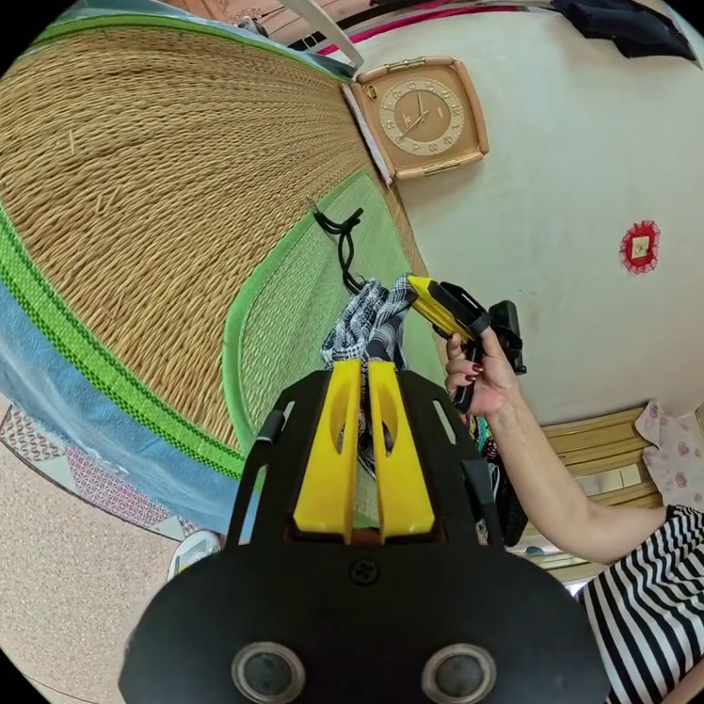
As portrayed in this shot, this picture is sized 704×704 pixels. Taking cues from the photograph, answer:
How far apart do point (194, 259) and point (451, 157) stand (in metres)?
0.910

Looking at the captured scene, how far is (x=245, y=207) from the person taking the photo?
0.200 metres

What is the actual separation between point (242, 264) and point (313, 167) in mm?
254

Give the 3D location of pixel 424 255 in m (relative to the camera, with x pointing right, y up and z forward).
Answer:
(0.308, 0.416, 1.064)

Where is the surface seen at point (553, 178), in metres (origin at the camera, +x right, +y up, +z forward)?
(0.712, 0.648, 0.662)

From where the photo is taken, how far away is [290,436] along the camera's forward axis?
83mm

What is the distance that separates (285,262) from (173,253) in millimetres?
117

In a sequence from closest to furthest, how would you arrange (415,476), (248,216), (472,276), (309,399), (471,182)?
1. (415,476)
2. (309,399)
3. (248,216)
4. (471,182)
5. (472,276)

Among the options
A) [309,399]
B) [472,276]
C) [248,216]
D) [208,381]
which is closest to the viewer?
[309,399]

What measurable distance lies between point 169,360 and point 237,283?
8.1 centimetres

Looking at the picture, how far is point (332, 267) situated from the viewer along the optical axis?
1.079ft

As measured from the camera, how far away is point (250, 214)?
20.6 cm

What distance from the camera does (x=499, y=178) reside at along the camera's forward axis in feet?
2.436

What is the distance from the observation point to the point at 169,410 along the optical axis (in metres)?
0.120

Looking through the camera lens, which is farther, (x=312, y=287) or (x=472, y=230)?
(x=472, y=230)

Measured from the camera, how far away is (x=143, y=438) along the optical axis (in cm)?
11.0

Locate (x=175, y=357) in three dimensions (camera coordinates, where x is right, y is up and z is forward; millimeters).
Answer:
(-99, -1, 130)

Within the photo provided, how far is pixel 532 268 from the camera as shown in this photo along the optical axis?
3.168ft

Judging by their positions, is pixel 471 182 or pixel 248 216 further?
pixel 471 182

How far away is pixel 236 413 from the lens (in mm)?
158

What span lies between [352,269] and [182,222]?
0.871 feet

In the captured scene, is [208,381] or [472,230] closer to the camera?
[208,381]

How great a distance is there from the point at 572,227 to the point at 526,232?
0.684 feet
